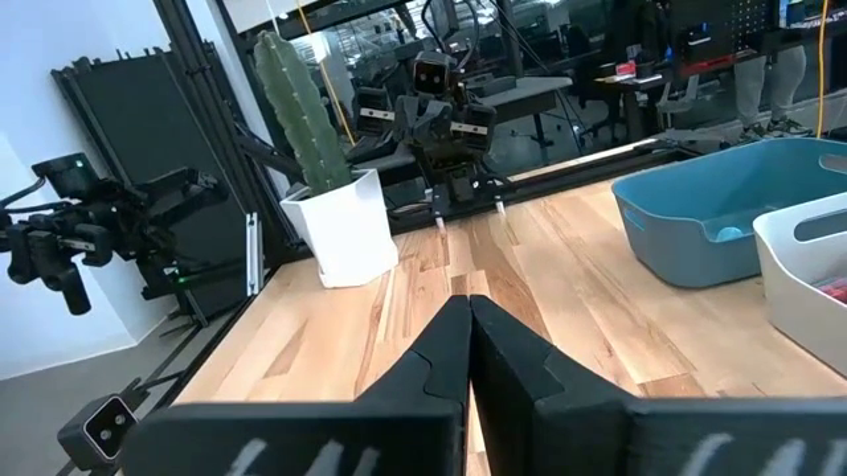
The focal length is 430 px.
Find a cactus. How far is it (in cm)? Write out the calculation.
Location: (293, 93)
Opposite edges: (278, 120), (321, 100)
Span in pixels = √((321 - 278)² + (120 - 100)²) = 47 px
True span ≈ 6.5 cm
Depth = focal length × true span / span in pixels = 430 × 6.5 / 47 = 59.5 cm
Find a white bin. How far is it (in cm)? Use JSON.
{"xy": [807, 315], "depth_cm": 28.1}
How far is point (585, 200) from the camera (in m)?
0.670
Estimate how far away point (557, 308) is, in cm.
42.5
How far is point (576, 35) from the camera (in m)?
3.375
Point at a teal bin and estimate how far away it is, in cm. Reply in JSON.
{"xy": [692, 202], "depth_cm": 48.1}
